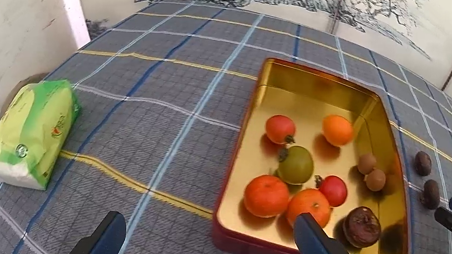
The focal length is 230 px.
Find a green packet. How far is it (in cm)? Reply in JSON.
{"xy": [26, 142], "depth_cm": 18.8}
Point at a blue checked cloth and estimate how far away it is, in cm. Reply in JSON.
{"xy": [165, 84], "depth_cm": 31.4}
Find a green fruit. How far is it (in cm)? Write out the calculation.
Position in the image: (295, 168)
Edges: (293, 184), (298, 145)
Span in pixels = sqrt((298 - 293)^2 + (184 - 145)^2) = 39 px
True span: about 3.7 cm
Distance from the camera = focal length * true span / span in pixels = 230 * 3.7 / 39 = 21.8 cm
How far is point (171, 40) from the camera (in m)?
0.402
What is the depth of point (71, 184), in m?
0.199
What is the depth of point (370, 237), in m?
0.160
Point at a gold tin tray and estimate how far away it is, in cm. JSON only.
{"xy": [301, 92], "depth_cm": 30.1}
